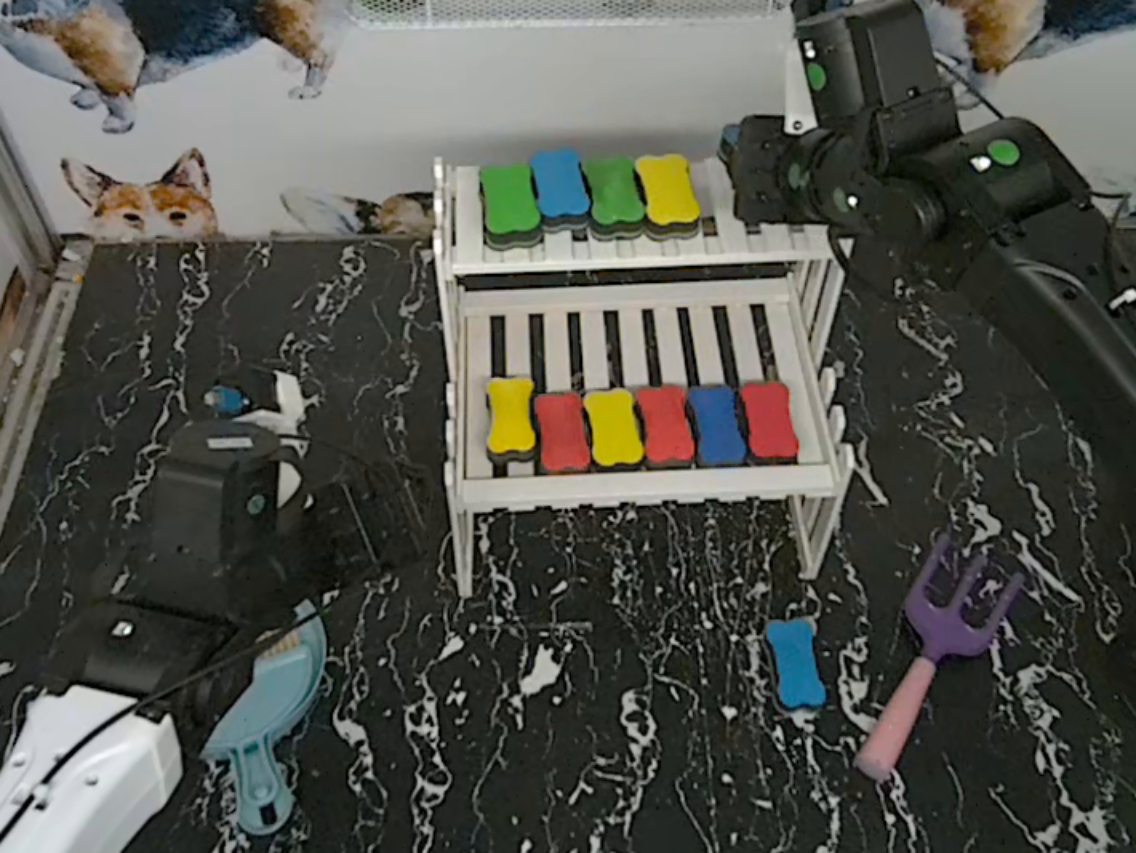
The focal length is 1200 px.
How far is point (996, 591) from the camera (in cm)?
97.7
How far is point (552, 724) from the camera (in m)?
0.91
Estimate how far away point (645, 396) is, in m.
0.92
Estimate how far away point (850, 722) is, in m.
0.91
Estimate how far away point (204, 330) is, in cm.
117.9
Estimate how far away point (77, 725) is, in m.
0.53
